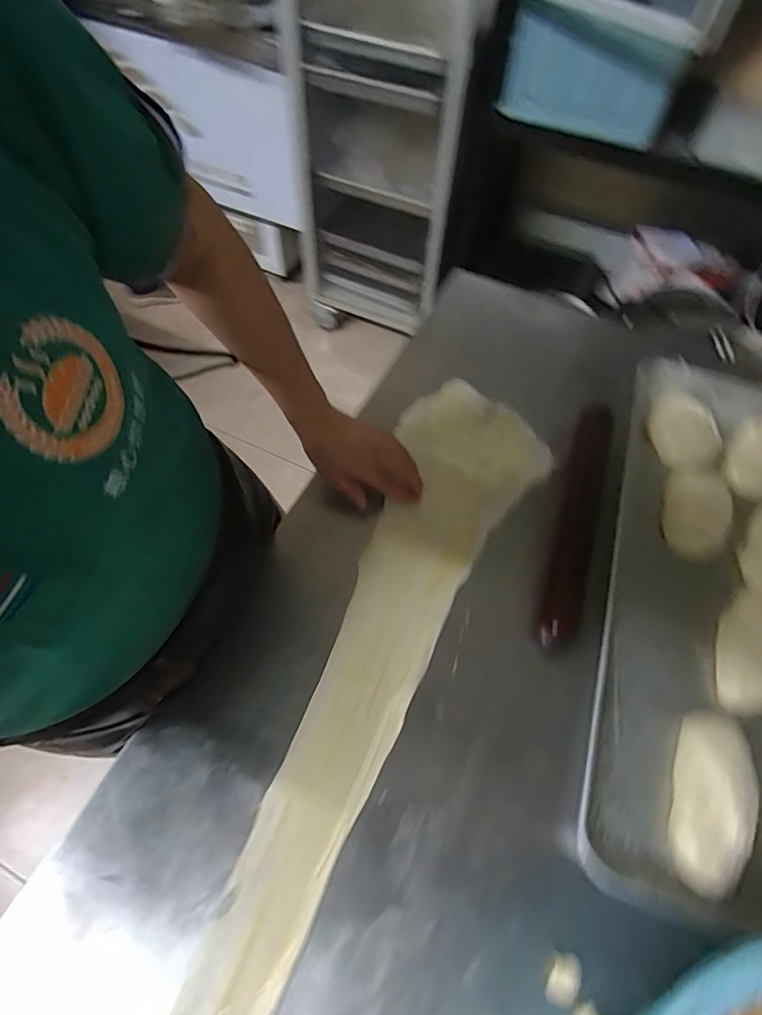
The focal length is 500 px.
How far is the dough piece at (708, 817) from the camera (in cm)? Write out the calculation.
Endpoints: (721, 716), (707, 898)
Physical size ≈ 16.1 cm
Size in the image = √((721 − 707)² + (898 − 716)²) = 183 px
Depth = focal length × physical size / size in the image = 500 × 16.1 / 183 = 44.0 cm
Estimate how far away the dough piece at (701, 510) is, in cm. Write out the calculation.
Endpoints: (697, 470), (697, 560)
Physical size ≈ 10.6 cm
Size in the image = 560 − 470 = 90 px
Depth = focal length × physical size / size in the image = 500 × 10.6 / 90 = 58.9 cm
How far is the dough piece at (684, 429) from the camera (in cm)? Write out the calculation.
Endpoints: (684, 392), (684, 469)
Physical size ≈ 10.0 cm
Size in the image = 469 − 392 = 77 px
Depth = focal length × physical size / size in the image = 500 × 10.0 / 77 = 64.9 cm
